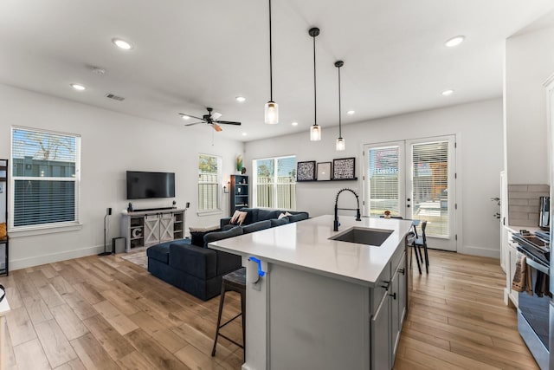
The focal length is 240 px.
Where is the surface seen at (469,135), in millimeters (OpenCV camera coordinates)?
(3695, -947, 4539)

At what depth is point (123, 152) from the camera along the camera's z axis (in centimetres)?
512

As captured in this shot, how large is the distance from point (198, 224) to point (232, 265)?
373cm

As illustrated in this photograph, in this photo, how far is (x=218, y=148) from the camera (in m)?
7.19

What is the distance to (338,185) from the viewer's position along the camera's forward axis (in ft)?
19.9

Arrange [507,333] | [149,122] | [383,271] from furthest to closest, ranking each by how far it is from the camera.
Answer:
[149,122] > [507,333] > [383,271]

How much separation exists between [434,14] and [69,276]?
5636 millimetres

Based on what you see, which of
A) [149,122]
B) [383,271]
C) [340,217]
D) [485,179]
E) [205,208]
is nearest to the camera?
[383,271]

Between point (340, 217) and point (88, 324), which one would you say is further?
point (340, 217)

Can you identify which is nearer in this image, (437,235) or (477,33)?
(477,33)

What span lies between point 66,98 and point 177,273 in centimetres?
389

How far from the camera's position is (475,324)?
92.0 inches

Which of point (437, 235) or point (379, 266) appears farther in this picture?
point (437, 235)

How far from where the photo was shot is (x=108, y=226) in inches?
193

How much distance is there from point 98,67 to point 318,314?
3915mm

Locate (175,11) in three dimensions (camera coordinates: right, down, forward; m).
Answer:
(-0.94, -1.60, 2.19)

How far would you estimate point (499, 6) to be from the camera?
211cm

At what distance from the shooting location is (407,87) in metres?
3.81

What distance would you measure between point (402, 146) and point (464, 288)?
3.03m

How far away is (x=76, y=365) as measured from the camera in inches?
72.6

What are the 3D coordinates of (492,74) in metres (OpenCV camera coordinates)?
(3.09, -1.59, 3.40)

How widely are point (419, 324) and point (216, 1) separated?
3.58 m

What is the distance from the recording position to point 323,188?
251 inches
